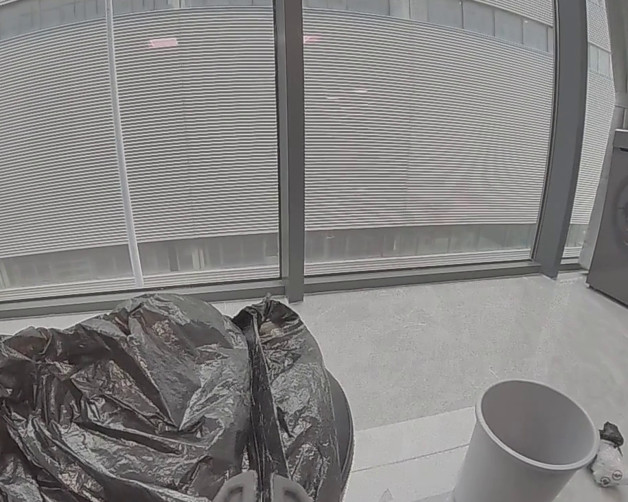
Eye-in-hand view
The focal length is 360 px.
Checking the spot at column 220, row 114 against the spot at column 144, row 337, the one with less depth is the spot at column 144, row 337.
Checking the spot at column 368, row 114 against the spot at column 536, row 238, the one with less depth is the spot at column 368, row 114.
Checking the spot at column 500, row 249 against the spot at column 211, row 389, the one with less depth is the spot at column 211, row 389.
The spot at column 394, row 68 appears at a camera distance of 1.4 metres.
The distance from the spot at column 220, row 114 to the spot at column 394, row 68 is 0.7 metres.
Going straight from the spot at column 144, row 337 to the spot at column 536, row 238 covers 2.2 metres.
